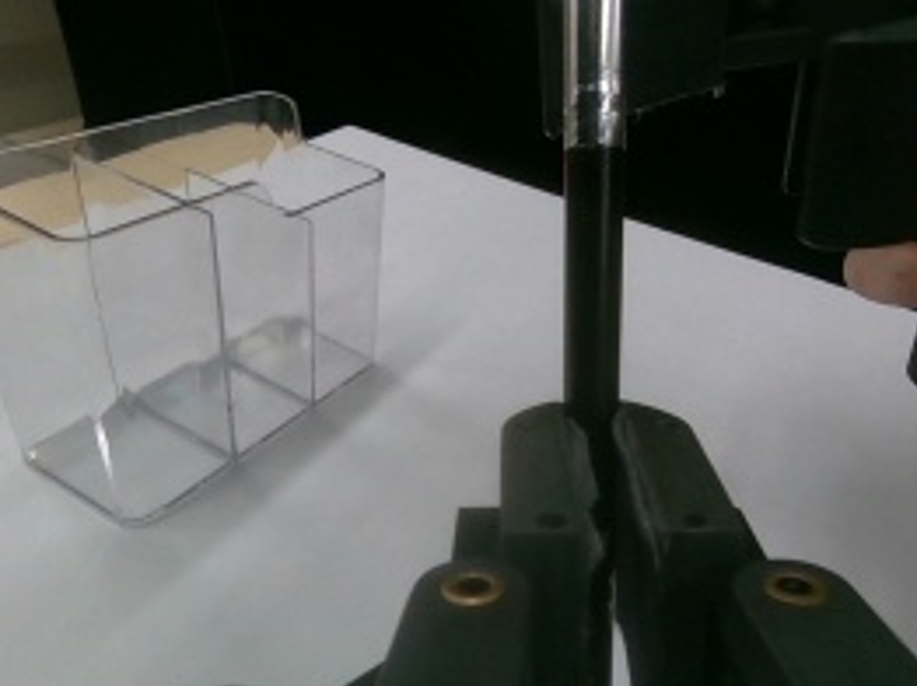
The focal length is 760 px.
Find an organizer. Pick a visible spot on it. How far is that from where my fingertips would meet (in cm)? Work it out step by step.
Where the fingertips would meet: at (583, 471), depth ≈ 11.4 cm
Organizer: at (166, 236), depth ≈ 20.1 cm
Ahead = object depth - fingertip depth = 20.1 - 11.4 = 8.7 cm
Right of the fingertips ≈ -10.3 cm
Down from the fingertips ≈ -5.7 cm
Straight-line distance = sqrt(ahead^2 + right^2 + down^2) = sqrt(8.7^2 + (-10.3)^2 + (-5.7)^2) = 14.6 cm
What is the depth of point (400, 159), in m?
0.527
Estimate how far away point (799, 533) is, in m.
0.290
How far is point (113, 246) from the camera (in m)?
0.189
